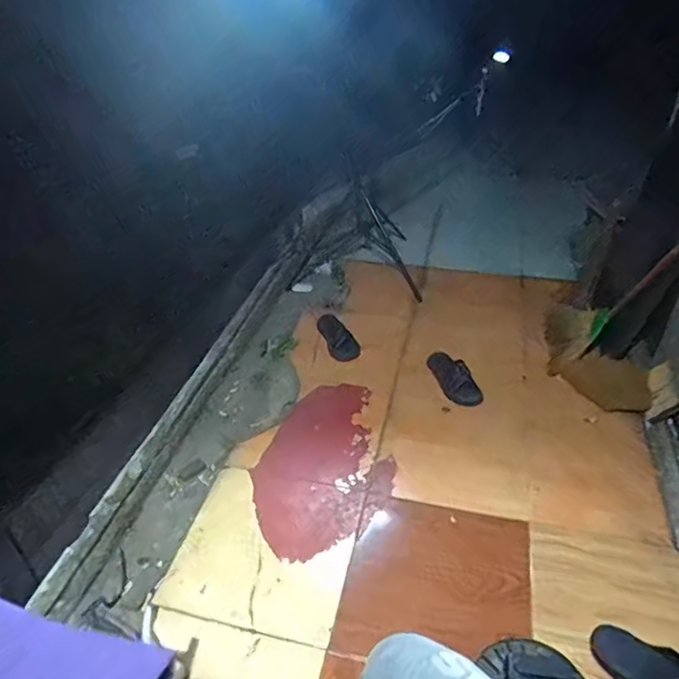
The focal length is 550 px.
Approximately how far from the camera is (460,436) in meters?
1.54

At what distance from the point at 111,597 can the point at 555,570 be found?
3.222ft

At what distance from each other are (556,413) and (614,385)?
0.22 meters

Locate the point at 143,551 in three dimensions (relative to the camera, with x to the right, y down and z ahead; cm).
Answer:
(-47.2, 51.0, 131.7)

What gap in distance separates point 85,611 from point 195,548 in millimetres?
251

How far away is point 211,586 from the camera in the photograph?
120.3 cm

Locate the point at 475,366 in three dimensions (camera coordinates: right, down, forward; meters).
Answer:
(0.420, 0.083, 1.699)

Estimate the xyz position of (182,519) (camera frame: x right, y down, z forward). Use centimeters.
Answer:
(-40.5, 46.3, 141.3)

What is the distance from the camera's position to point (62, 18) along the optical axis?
1.61 meters

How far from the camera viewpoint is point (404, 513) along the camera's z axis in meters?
1.35

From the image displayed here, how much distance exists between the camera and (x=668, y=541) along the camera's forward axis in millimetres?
1245

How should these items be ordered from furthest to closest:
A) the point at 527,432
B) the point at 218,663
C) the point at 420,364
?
1. the point at 420,364
2. the point at 527,432
3. the point at 218,663

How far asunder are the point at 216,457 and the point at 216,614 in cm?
46.0

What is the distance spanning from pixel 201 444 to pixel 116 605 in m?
0.46

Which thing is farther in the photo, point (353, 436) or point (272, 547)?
point (353, 436)

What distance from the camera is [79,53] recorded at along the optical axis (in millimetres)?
1711

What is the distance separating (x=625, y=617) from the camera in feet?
3.66

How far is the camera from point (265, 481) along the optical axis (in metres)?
1.43

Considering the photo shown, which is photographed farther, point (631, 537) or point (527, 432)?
point (527, 432)

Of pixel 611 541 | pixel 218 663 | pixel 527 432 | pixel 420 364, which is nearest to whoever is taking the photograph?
pixel 218 663

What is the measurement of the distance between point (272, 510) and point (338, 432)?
313 millimetres

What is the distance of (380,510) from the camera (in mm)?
1339
